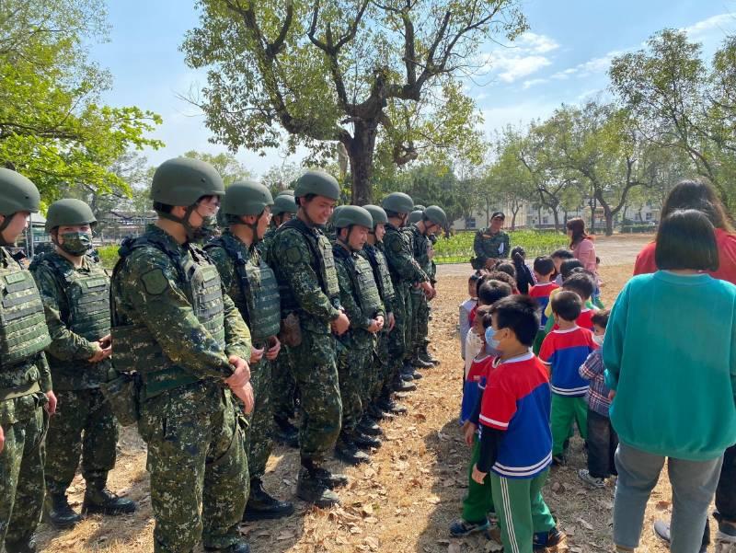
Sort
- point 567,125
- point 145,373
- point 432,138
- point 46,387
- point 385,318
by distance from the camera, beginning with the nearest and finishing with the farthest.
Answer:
point 145,373, point 46,387, point 385,318, point 432,138, point 567,125

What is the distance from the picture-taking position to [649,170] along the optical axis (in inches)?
2023

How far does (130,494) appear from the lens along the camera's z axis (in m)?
4.32

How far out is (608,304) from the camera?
12.4 meters

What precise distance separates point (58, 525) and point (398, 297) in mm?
4182

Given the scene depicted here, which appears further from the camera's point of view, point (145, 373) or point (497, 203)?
point (497, 203)

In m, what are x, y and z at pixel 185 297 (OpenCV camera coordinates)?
(-0.92, 0.11, 2.51)

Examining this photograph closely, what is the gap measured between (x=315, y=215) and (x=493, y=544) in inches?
109

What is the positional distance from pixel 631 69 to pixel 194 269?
21392mm

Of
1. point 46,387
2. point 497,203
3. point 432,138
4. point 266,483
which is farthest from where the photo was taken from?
point 497,203

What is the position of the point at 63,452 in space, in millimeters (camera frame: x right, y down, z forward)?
(-2322, 1342, 3805)

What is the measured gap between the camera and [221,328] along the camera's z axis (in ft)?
9.11

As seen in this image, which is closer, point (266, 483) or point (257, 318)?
point (257, 318)

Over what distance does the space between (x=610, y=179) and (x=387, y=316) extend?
51.4 meters

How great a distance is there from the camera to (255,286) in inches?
138

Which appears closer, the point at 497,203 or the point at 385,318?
the point at 385,318

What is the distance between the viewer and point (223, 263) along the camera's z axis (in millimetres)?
3432

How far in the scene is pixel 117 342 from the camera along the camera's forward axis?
101 inches

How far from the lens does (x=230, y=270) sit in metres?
3.44

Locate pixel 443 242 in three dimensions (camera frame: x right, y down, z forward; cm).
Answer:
(459, -206, 3011)

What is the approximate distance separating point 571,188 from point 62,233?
58263mm

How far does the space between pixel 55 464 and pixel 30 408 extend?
3.99ft

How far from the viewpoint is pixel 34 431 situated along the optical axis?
2.96 meters
